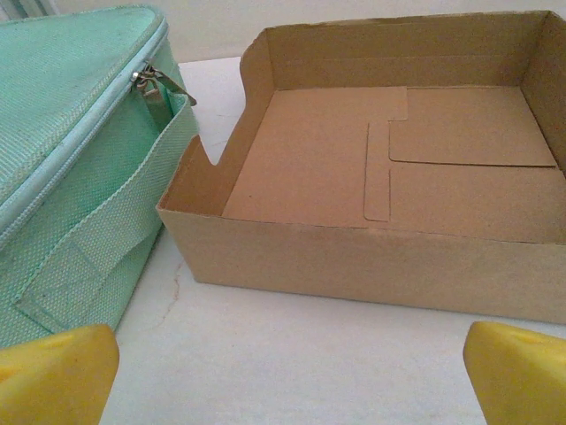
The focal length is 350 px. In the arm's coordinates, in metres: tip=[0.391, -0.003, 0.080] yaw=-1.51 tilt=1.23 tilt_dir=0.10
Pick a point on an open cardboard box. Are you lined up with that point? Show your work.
Open cardboard box: at (371, 177)
Going straight down, the gripper lands at: (306, 413)
Gap right in the picture: about 0.048 m
Gap up in the picture: about 0.134 m
Picture right, in the arm's axes = (cos(yaw), sin(yaw)) = (cos(-1.51), sin(-1.51)) = (0.061, -0.998)
Picture up, in the arm's axes = (-sin(yaw), cos(yaw)) = (0.998, 0.061)
Move = gap right * picture right + gap up * picture up = 0.048 * (0.061, -0.998) + 0.134 * (0.998, 0.061) = (0.137, -0.040) m
Goal = tip + move = (0.391, -0.003) + (0.137, -0.040) = (0.528, -0.043) m
Length of the move = sqrt(0.137^2 + (-0.040)^2) = 0.143 m
Lined up (within 0.02 m)? 0.143 >= 0.02, so no
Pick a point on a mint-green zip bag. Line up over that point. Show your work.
Mint-green zip bag: at (62, 159)
Going straight down, the gripper lands at: (306, 413)
Gap right in the picture: about -0.088 m
Gap up in the picture: about 0.069 m
Picture right, in the arm's axes = (cos(yaw), sin(yaw)) = (cos(-1.51), sin(-1.51)) = (0.061, -0.998)
Picture up, in the arm's axes = (-sin(yaw), cos(yaw)) = (0.998, 0.061)
Move = gap right * picture right + gap up * picture up = -0.088 * (0.061, -0.998) + 0.069 * (0.998, 0.061) = (0.063, 0.092) m
Goal = tip + move = (0.391, -0.003) + (0.063, 0.092) = (0.454, 0.089) m
Length of the move = sqrt(0.063^2 + 0.092^2) = 0.112 m
Already lined up (within 0.02 m)? 0.112 >= 0.02, so no
